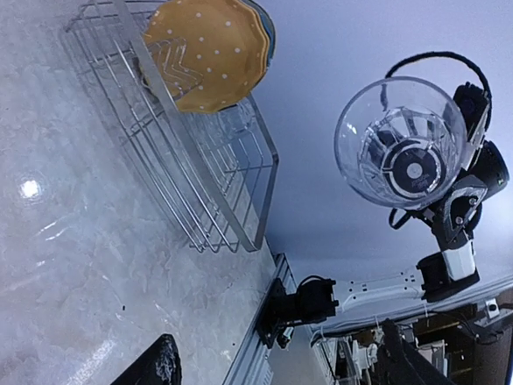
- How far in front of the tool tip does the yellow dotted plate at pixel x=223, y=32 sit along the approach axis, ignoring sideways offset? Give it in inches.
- 16.6 inches
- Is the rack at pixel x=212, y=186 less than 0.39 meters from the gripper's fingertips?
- yes
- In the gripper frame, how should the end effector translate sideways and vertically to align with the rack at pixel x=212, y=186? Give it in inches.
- left: 2.8 inches and down: 2.3 inches
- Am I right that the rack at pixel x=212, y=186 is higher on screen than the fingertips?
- yes
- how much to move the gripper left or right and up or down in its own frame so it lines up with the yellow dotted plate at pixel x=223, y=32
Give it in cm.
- left: 7.5 centimeters and up: 12.2 centimeters
